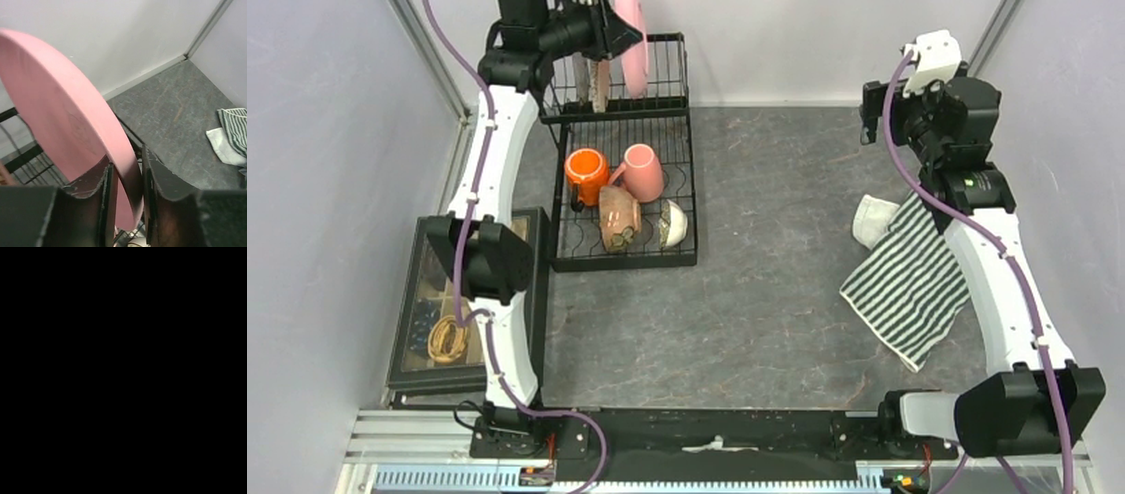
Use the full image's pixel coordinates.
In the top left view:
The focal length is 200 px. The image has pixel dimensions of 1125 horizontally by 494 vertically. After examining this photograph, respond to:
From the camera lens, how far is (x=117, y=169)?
0.354ft

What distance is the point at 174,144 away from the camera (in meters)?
0.60

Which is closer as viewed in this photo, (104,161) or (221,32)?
(104,161)

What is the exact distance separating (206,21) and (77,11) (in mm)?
586

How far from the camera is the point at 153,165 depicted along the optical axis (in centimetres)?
10.1

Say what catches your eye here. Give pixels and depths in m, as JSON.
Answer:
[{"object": "pink dish", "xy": [58, 115], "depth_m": 0.218}]

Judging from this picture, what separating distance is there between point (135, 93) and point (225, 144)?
337 millimetres

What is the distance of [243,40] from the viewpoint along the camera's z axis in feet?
2.25

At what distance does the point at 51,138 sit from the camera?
0.24 metres

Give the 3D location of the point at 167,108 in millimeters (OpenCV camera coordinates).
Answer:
(147, -48, 663)

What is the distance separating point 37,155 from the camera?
464 mm

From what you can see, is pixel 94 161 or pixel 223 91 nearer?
pixel 94 161

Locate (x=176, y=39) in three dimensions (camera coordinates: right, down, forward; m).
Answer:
(0.182, -0.287, 0.680)

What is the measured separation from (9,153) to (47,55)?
439mm

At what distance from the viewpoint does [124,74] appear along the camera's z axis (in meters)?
0.63

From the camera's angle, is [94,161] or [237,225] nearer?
[237,225]

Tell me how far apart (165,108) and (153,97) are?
0.191ft

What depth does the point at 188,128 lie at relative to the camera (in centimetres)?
64.8
